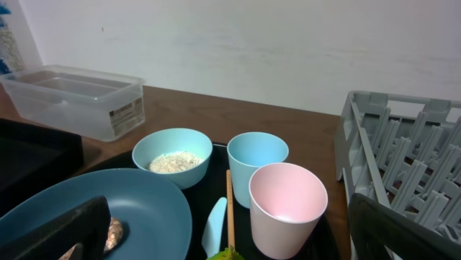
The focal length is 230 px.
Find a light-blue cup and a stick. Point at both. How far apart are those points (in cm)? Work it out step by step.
Light-blue cup: at (256, 149), depth ≈ 32.5 cm
Stick: at (231, 235), depth ≈ 27.1 cm
Difference in the image plane ≈ 10.3 cm
Depth difference = 32.5 − 27.1 = 5.4 cm
Distance = √(difference in the image plane² + depth difference²) = √(10.3² + 5.4²) = 11.6 cm
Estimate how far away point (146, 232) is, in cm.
27.6
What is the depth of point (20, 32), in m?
0.821
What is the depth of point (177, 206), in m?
0.271
